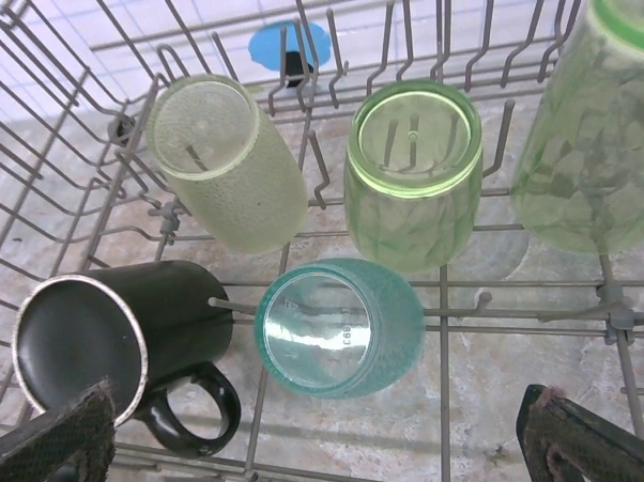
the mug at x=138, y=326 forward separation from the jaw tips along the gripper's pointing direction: 9.2cm
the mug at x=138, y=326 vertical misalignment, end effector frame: down: 4.3cm
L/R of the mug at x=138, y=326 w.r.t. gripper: left
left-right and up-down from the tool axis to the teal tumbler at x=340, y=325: right: 1.1cm; down: 2.5cm
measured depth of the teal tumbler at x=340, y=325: 16.7cm
